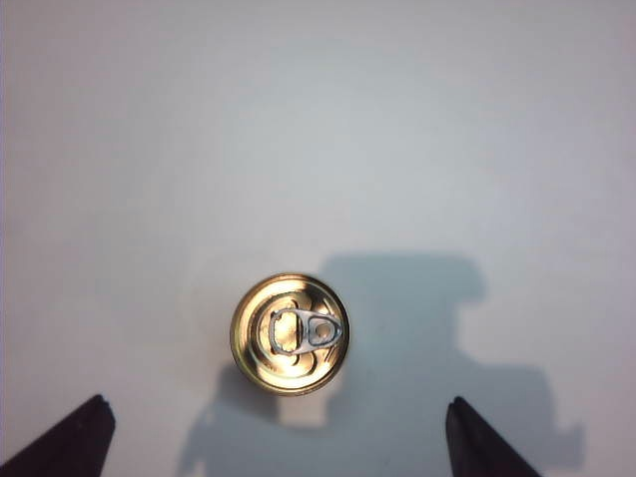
The surface at x=362, y=238 has a depth from the camera of 25.6 cm.
From the lens, the surface at x=537, y=230 is about 24.9 cm away.
The range from the camera to the surface at x=457, y=375 is 23.2 cm.
From the lens, the surface at x=419, y=65 is about 28.5 cm away.
Measured from the camera, the surface at x=74, y=75 sits behind the surface at x=513, y=267 by 5.8 cm.
The direct distance between the surface at x=537, y=230 and the surface at x=419, y=65 works out to 12.4 cm.
The depth of the surface at x=421, y=282 is 24.6 cm.
